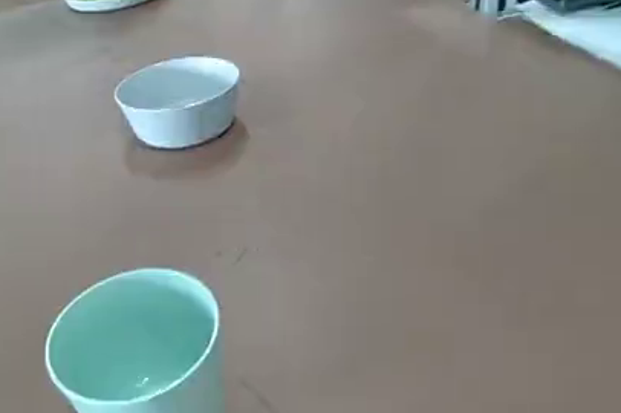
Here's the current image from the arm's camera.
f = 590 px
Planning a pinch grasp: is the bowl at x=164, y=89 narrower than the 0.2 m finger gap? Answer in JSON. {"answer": true}
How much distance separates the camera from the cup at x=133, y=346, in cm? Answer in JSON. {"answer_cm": 30.8}
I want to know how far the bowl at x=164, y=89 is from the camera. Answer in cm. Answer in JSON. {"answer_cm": 59.8}
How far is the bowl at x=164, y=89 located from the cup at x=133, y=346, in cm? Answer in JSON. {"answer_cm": 35.5}
